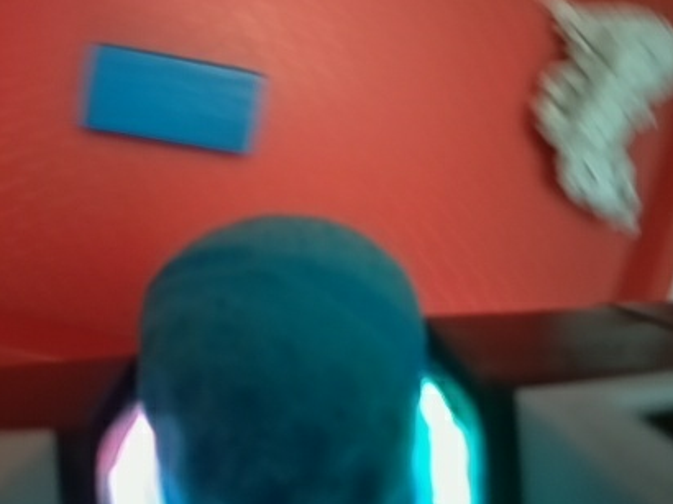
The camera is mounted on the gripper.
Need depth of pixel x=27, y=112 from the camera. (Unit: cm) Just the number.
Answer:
18.6
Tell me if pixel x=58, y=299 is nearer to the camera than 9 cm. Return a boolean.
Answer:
false
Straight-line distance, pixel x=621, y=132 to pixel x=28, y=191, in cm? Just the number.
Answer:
24.2
